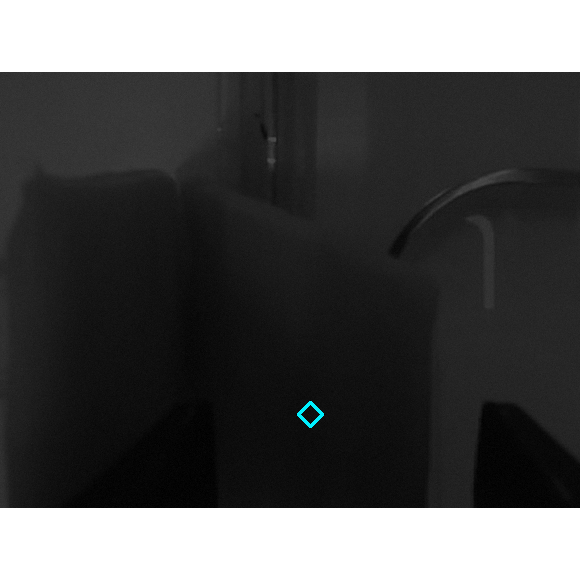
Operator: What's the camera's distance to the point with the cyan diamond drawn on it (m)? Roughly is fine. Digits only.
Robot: 0.12
